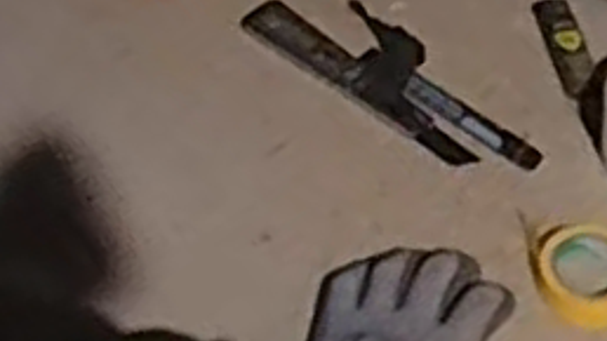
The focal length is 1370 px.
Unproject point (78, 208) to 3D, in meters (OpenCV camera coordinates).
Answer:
(-0.124, 0.021, 0.756)

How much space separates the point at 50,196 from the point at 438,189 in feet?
0.738

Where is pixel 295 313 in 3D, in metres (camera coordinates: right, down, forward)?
(-0.005, 0.078, 0.749)

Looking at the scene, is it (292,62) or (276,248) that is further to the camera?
(292,62)

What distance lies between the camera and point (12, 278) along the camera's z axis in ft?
2.620

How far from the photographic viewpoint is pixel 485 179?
0.821 m

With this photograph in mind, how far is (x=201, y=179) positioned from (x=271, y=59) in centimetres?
10.6

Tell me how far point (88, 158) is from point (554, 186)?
0.902 ft

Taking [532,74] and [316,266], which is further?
[532,74]

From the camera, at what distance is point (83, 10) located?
93.9 centimetres

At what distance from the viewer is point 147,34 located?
0.907 meters

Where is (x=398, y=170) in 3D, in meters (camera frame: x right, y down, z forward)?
(0.056, 0.000, 0.815)

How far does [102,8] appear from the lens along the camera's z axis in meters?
0.934

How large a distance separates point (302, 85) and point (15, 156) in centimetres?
18.6

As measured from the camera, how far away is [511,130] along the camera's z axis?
84.6 cm

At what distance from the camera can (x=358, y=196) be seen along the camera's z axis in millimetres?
800

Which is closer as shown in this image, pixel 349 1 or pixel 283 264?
pixel 283 264

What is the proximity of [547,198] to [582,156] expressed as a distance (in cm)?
4.0

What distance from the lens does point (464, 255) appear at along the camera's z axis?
74.8 centimetres

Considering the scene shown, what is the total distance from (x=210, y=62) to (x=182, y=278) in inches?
6.88

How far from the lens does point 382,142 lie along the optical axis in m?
0.835
